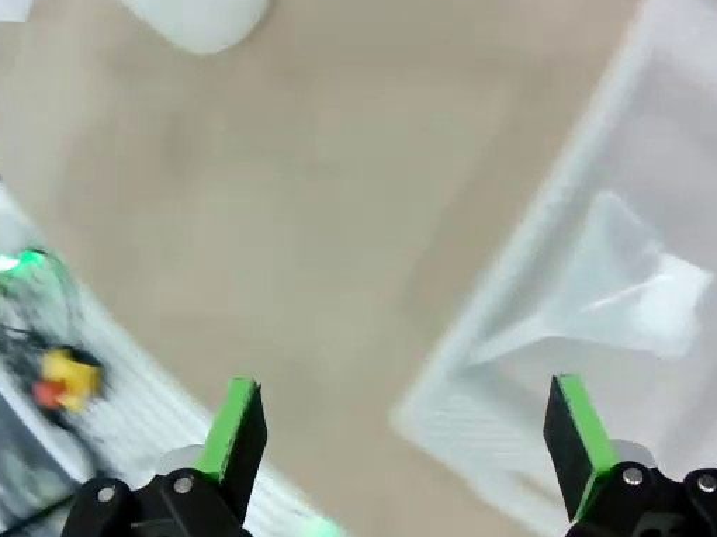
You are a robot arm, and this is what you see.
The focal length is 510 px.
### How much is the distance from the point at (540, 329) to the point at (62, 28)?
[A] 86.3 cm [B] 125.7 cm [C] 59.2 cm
C

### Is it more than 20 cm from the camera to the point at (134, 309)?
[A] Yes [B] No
A

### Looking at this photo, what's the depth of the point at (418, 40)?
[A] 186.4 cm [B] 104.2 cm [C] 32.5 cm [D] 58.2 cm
C

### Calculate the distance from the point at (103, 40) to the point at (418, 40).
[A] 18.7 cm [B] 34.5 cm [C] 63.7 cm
B

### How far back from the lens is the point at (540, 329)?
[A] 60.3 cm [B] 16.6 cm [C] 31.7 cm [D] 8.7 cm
C

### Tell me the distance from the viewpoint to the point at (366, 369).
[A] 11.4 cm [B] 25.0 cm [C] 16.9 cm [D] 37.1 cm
D

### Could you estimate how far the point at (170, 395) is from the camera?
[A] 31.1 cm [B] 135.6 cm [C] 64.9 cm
C

